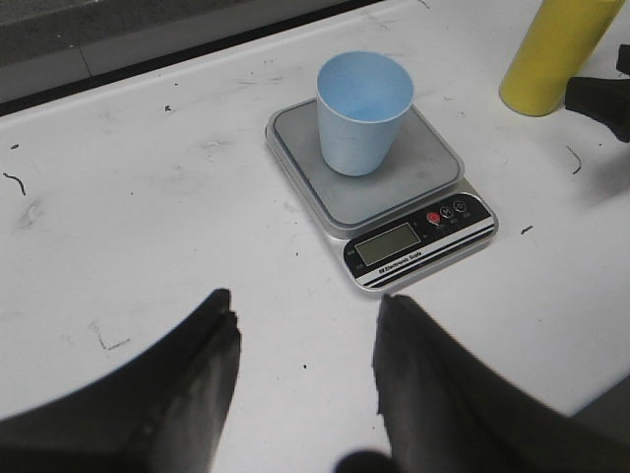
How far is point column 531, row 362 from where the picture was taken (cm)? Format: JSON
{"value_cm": 38.2}
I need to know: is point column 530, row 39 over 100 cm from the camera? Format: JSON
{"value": false}
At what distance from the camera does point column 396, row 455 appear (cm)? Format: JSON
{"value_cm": 10.5}
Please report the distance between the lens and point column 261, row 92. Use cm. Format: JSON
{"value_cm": 52.6}
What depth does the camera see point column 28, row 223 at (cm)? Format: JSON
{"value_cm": 42.4}
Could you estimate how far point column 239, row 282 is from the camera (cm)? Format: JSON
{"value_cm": 40.5}
